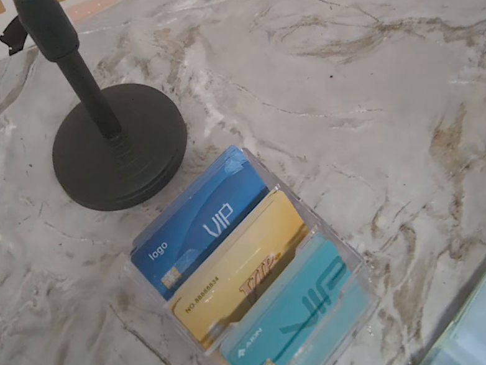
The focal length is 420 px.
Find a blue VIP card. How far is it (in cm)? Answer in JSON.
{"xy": [171, 248], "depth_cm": 24.7}
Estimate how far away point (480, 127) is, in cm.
32.9
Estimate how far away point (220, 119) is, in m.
0.366
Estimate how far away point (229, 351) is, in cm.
22.5
